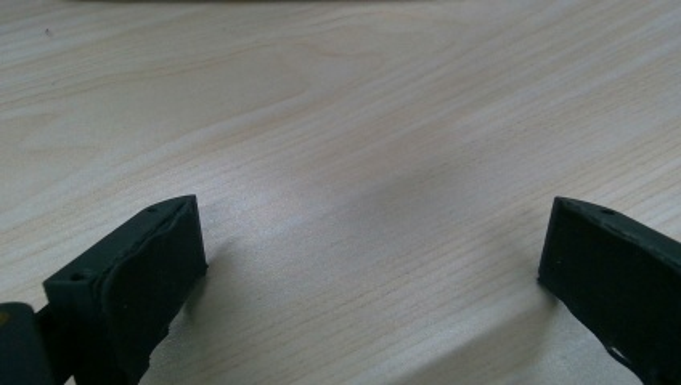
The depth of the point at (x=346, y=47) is 5.4 in.
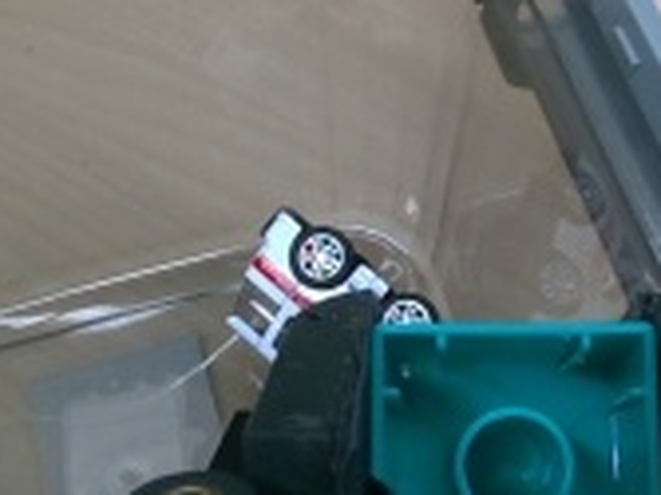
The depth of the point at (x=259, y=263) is 9.0 in.
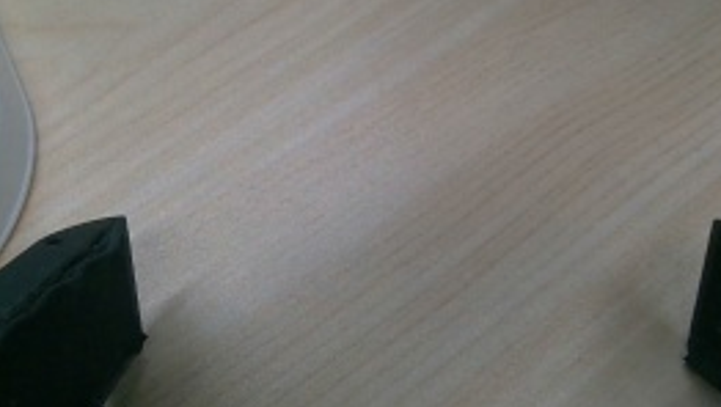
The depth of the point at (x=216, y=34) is 5.1 in.
